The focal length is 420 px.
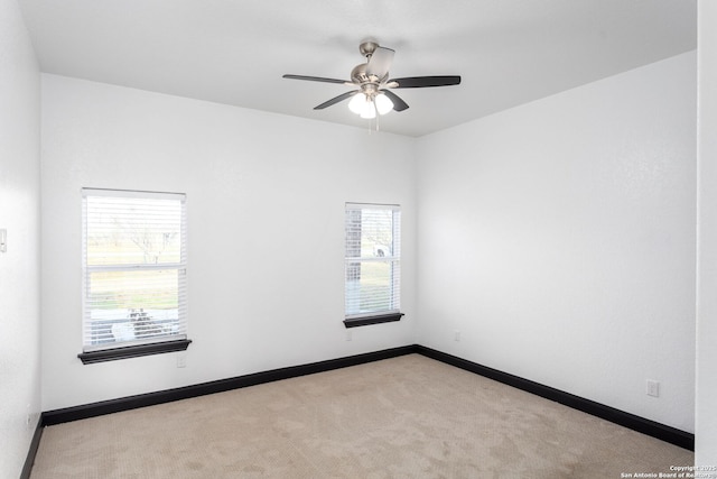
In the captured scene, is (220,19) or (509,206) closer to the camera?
(220,19)

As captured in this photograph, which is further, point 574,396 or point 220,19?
point 574,396

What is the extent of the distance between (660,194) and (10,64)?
4.03 metres

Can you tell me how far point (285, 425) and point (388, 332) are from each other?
6.75 ft

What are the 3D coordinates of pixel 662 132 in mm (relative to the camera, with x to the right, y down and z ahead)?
(2177, -762, 2971)

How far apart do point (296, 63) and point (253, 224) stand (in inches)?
65.9

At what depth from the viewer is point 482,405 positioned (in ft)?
11.6

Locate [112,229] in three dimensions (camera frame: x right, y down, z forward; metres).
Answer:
(-2.04, -0.08, 3.45)

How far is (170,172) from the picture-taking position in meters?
3.67

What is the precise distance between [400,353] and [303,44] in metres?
3.63

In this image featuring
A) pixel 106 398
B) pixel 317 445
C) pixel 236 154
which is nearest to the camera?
pixel 317 445

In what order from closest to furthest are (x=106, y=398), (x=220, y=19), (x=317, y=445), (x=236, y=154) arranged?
1. (x=220, y=19)
2. (x=317, y=445)
3. (x=106, y=398)
4. (x=236, y=154)

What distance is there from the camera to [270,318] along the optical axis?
4172 mm

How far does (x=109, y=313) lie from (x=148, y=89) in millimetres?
1907

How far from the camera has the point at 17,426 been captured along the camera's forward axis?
2193mm

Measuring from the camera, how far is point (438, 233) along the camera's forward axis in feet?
16.1

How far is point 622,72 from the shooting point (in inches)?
125

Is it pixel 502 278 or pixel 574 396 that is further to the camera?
pixel 502 278

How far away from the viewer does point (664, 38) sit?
2631mm

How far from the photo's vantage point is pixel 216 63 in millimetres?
3021

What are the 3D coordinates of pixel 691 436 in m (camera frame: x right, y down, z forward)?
(2.22, 1.31, 2.76)

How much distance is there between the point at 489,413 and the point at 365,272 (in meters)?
2.05

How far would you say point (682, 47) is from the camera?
2.75 metres
